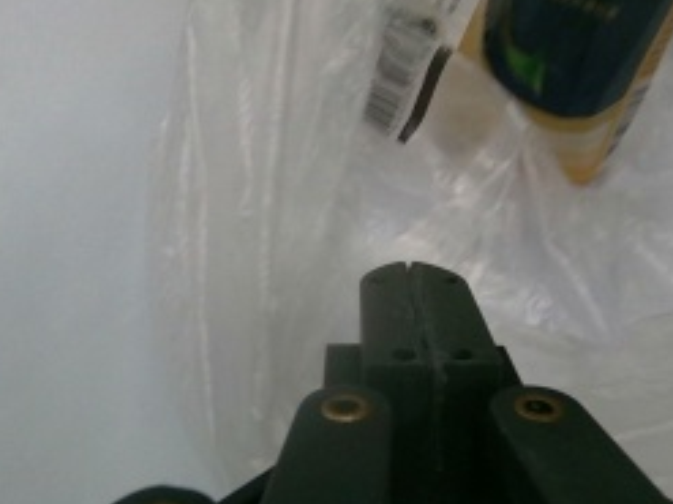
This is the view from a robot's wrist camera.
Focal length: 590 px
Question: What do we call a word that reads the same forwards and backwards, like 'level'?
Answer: A word that reads the same in both directions is called a palindrome.

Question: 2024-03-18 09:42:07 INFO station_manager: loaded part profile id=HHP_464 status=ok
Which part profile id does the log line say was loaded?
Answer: The log line says part profile HHP_464 was loaded.

Question: Tell me the distance from the viewpoint to the bottle at [592, 42].
Answer: 15.4 cm

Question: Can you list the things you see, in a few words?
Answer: Clear plastic, dark-labelled yellowish container, barcode label, black gripper.

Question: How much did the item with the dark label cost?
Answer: Can't tell from the photo.

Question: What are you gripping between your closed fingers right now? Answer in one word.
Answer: Nothing

Question: Can you measure pixel [202, 137] to the bottle at [592, 42]?
Answer: 11.5 cm

Question: What distance is pixel [352, 208] from the camera at?
Answer: 18.3 cm

